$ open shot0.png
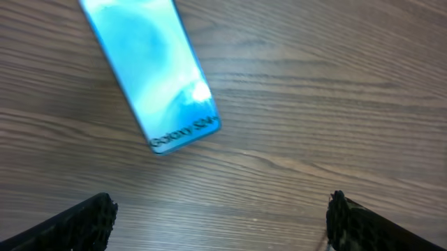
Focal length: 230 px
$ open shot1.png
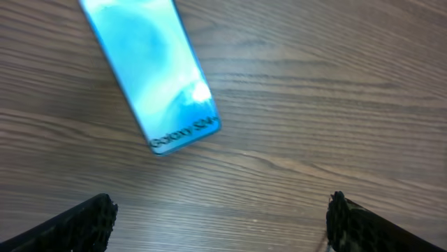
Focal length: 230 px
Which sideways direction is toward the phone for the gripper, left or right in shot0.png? Left
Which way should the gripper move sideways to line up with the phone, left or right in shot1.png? Left
